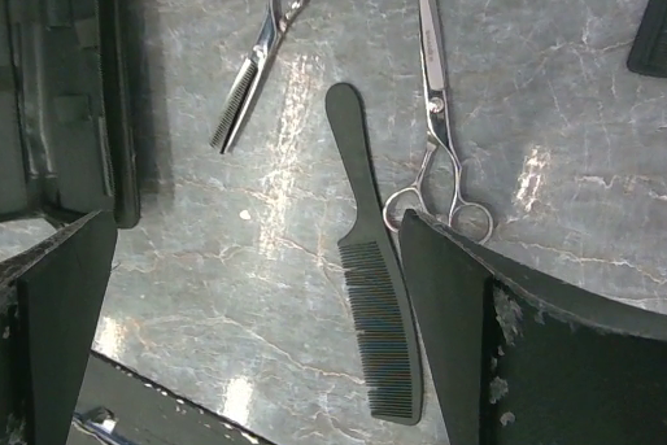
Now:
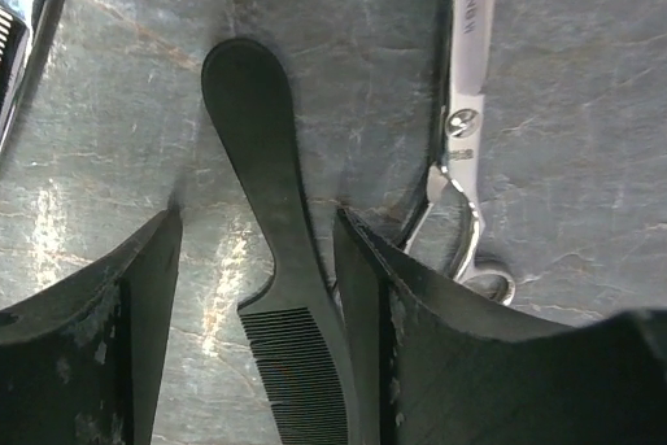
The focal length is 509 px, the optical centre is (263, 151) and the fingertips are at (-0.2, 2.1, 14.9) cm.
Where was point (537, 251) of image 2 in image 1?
[508, 195]
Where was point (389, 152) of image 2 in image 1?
[409, 128]
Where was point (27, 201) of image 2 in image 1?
[243, 158]
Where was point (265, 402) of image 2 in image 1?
[354, 325]
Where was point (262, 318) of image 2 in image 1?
[351, 249]
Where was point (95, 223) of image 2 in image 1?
[269, 171]
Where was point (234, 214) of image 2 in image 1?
[336, 167]
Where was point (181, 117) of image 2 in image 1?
[313, 112]
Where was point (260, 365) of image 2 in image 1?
[349, 288]
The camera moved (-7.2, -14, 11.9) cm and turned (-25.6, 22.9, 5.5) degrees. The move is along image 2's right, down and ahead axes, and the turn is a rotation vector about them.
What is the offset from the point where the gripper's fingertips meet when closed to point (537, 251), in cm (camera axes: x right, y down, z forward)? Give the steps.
In image 1: (508, 195)
Lens distortion: small
With the camera's turn undone = (508, 195) rotated by (25.6, -22.9, -5.5) degrees = (286, -50)
Parallax in y = -50 - 251 = -301 px
Pixels from centre = -50 - 151 = -201 px
Depth = (focal length × move down - pixels from centre × move ahead) / parallax = (509 × (-14) - (-201) × 11.9) / (-301) = (-7126 - (-2391.9)) / (-301) = -4734.1 / (-301) = 15.7 cm
Right of the camera = (x - centre x) × depth / focal length = (537 - 263) × 15.7 / 509 = 8.5 cm
Down from the camera = (y - centre y) × depth / focal length = (251 - 151) × 15.7 / 509 = 3.1 cm
From the fingertips = (right, down, depth) - fingertips = (8.5, 3.1, 15.7) - (-0.2, 2.1, 14.9) = (8.7, 1.0, 0.8) cm
Between the fingers? no
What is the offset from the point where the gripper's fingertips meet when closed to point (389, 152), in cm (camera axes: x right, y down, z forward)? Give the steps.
In image 1: (409, 128)
Lens distortion: small
With the camera's turn undone = (409, 128) rotated by (25.6, -22.9, -5.5) degrees = (188, -125)
Parallax in y = -125 - 152 = -277 px
Pixels from centre = -125 - 151 = -276 px
Depth = (focal length × move down - pixels from centre × move ahead) / parallax = (509 × (-14) - (-276) × 11.9) / (-277) = (-7126 - (-3284.4)) / (-277) = -3841.6 / (-277) = 13.9 cm
Right of the camera = (x - centre x) × depth / focal length = (389 - 263) × 13.9 / 509 = 3.4 cm
Down from the camera = (y - centre y) × depth / focal length = (152 - 151) × 13.9 / 509 = 0.0 cm
From the fingertips = (right, down, depth) - fingertips = (3.4, 0.0, 13.9) - (-0.2, 2.1, 14.9) = (3.6, -2.1, -1.0) cm
Between the fingers? no
